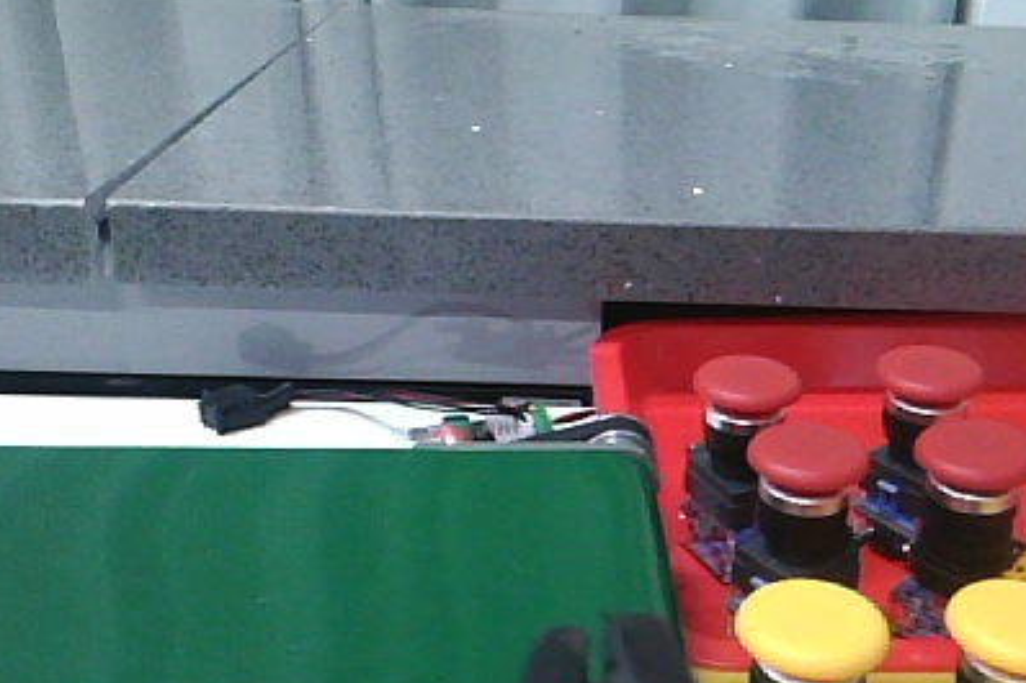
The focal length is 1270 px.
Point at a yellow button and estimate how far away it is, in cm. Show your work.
Position in the image: (810, 630)
Edges: (735, 630), (888, 630)
Size in the image = 888 - 735 = 153 px
Physical size ≈ 3.7 cm
Distance from the camera = focal length * physical size / size in the image = 1270 * 3.7 / 153 = 30.7 cm
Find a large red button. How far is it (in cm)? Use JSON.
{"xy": [970, 454], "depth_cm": 39.6}
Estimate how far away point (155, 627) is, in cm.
32.0
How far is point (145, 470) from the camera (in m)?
0.389
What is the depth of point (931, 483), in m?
0.401
